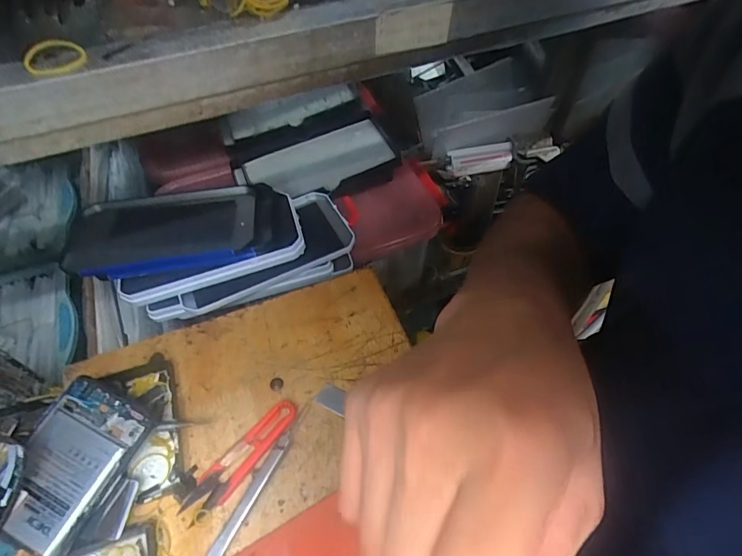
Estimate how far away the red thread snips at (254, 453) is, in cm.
32.5
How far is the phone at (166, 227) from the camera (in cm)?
43.0
